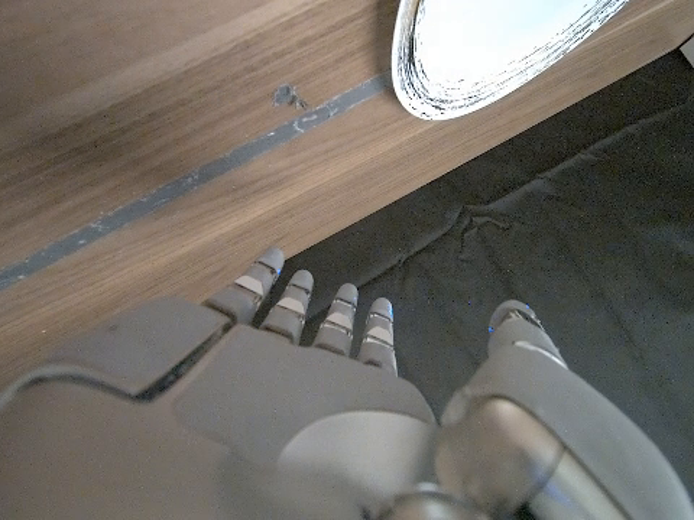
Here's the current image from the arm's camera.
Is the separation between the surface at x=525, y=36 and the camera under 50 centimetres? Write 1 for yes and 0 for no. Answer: 1
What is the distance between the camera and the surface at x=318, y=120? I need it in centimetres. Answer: Around 20.9 centimetres.
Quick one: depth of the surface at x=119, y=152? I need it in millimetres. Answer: The depth is 157 millimetres.
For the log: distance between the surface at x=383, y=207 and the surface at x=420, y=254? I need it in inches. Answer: That's roughly 3.0 inches.
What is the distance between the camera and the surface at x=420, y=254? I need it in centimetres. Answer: The camera is 42.6 centimetres from the surface at x=420, y=254.
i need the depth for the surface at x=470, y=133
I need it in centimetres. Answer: Roughly 35.5 centimetres.
